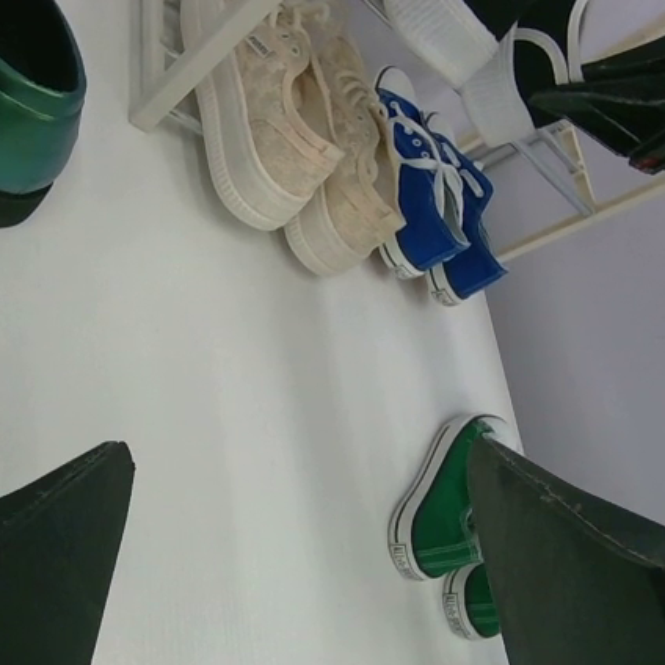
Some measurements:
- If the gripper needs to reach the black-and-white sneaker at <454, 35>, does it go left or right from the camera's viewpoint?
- Right.
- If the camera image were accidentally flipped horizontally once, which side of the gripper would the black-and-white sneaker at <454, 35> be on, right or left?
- Left.
